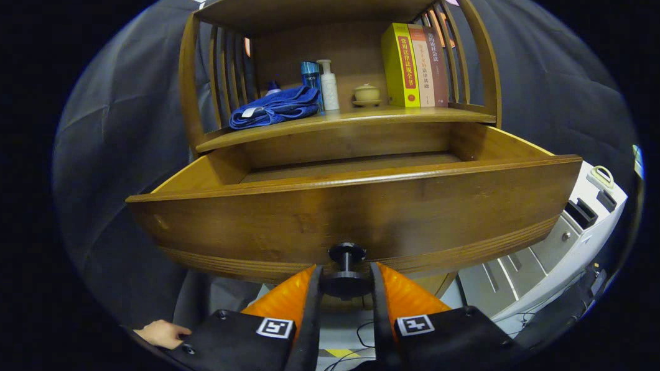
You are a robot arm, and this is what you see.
Depth comparison between the countertop at pixel x=347, y=119 and the small lidded pot at pixel x=366, y=94: which is farther?
small lidded pot
Based on this photo, what's the distance between the white pump bottle at pixel x=329, y=85 and the wooden drawer at pixel x=353, y=209, in millimetres? Number only.
517
At what distance from the camera does the white pump bottle at pixel x=329, y=85 appear, in millimetres? Number only.
521
Let me know the depth of point x=213, y=66. (in millimetres) Number only.
326
Check: the wooden drawer at pixel x=353, y=209 nearer than 300 millimeters to camera? True or false?
True.
Distance from camera to point x=358, y=153: does it exceed 220 millimeters? True or false?
True.
How far is the small lidded pot at pixel x=366, y=94 located from the countertop at pixel x=347, y=119, in millimetres? Number only.
287
